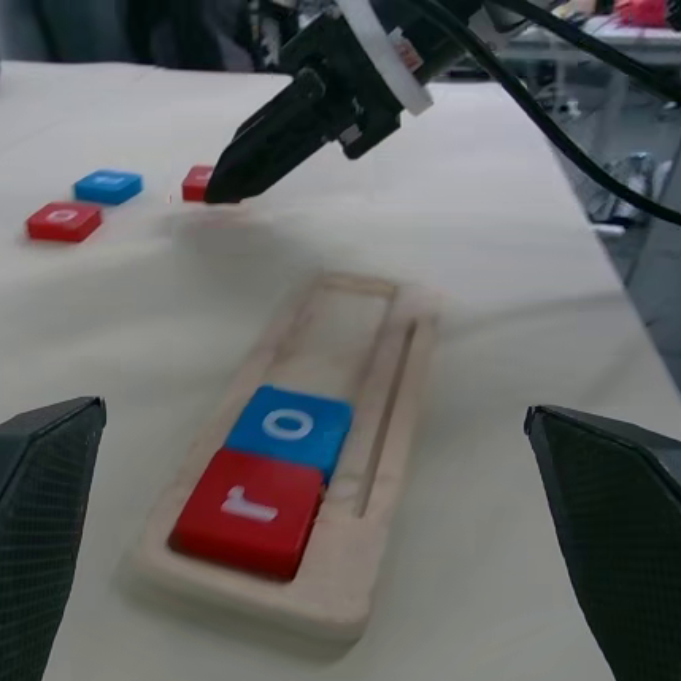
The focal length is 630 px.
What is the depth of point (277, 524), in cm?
16.1
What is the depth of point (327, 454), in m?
0.18
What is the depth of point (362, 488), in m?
0.18
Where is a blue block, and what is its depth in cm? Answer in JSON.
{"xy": [292, 427], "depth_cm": 19.3}
